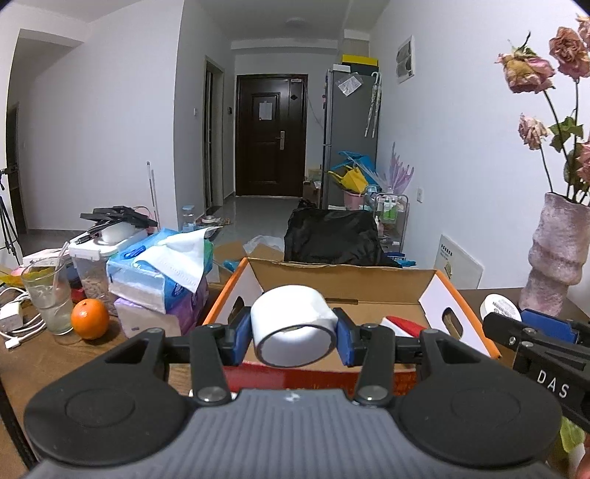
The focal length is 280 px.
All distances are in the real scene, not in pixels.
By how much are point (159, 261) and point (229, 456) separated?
12.25 inches

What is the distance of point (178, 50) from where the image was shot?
6.399ft

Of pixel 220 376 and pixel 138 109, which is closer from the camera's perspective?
pixel 220 376

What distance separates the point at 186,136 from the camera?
2.544 metres

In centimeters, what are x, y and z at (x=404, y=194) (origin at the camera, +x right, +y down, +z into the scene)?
(77.1, -35.7, 179.4)

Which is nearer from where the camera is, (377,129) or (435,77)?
(435,77)

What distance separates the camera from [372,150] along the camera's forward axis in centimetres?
271.3

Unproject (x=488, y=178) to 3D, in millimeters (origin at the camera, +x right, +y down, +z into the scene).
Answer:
(810, -279, 916)

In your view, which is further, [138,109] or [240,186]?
[240,186]

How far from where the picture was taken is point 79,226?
2553 millimetres

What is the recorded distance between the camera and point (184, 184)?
2689 millimetres

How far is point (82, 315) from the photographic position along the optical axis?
11.72 inches

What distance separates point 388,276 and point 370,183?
208.6cm

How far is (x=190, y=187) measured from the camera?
2.829m

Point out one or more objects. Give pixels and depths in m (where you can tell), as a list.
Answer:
- open cardboard box (434,286): 0.412 m
- tissue packs (159,280): 0.292 m
- glass (48,295)
- brown wooden table (44,365)

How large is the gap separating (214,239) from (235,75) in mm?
2985

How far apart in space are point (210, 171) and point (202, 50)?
1633mm

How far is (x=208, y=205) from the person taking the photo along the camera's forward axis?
352.2cm
